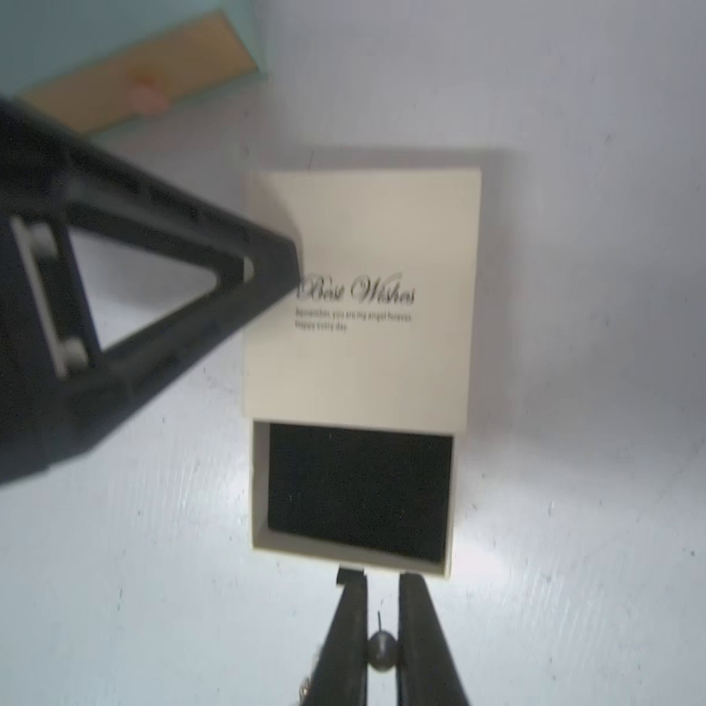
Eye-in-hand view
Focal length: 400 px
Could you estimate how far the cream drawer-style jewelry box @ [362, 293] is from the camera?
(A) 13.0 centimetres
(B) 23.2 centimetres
(A)
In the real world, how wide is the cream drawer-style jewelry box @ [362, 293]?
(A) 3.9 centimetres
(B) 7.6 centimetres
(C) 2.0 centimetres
(B)
